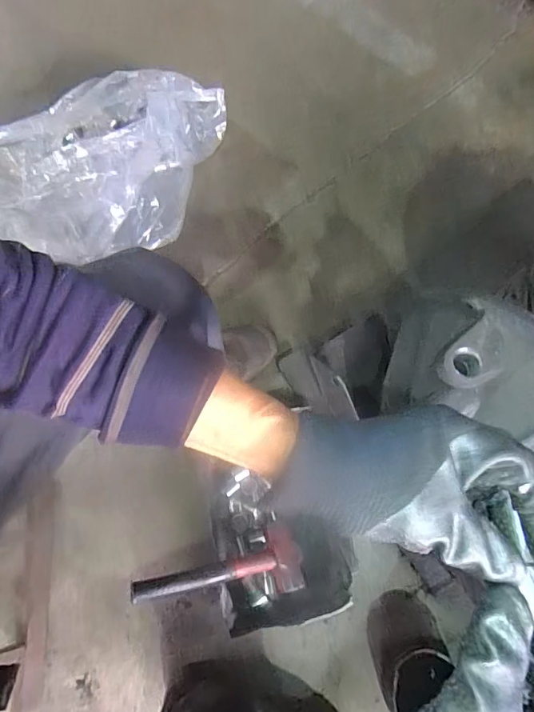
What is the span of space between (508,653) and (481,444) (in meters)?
0.097

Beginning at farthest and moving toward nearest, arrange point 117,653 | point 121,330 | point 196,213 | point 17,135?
point 196,213 → point 17,135 → point 117,653 → point 121,330

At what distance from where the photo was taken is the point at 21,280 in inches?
10.09

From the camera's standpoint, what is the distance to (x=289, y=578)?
0.660 m

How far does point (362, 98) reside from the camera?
99.1cm

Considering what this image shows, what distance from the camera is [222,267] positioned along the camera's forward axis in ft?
2.917

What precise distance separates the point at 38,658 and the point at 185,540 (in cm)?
25.4

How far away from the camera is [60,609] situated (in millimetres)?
669

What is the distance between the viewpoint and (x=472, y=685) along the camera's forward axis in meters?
0.212

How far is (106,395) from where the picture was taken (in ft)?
0.869

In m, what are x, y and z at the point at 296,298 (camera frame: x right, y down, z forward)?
(0.057, -0.108, 0.866)

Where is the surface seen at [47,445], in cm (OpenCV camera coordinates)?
(-16.9, 6.8, 35.1)

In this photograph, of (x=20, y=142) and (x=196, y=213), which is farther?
(x=196, y=213)

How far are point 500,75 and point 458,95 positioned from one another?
103 mm

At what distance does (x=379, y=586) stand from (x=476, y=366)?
424 mm

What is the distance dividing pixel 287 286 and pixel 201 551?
0.481 meters

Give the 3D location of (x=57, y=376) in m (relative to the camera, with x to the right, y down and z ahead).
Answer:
(-0.120, 0.012, 0.262)

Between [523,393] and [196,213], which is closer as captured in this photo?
[523,393]

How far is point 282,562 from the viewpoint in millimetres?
680

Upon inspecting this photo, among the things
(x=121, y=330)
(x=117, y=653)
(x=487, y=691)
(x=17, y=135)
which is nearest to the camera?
(x=487, y=691)

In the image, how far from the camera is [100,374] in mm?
263

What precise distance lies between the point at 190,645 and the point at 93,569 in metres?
0.182

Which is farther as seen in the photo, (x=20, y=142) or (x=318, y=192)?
(x=318, y=192)
